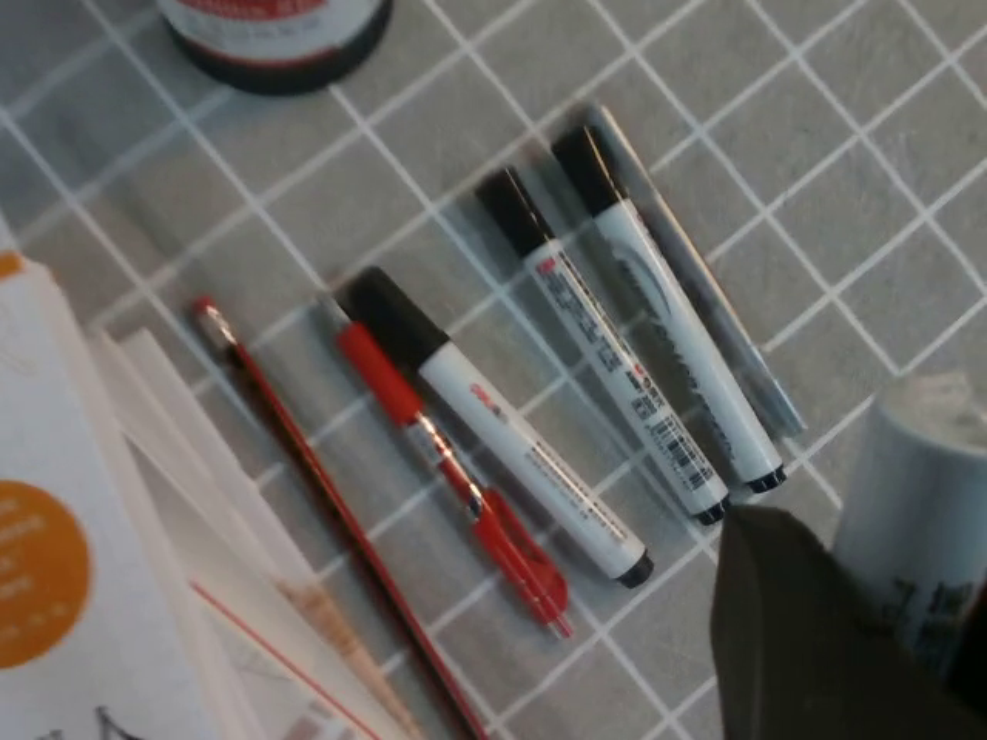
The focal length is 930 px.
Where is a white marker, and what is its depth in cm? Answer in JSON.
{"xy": [580, 153], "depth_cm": 32.6}
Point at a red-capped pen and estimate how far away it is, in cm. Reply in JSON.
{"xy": [532, 574], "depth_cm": 31.5}
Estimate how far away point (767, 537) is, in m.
0.10
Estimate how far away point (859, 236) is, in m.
0.34
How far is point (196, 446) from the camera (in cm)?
30.9
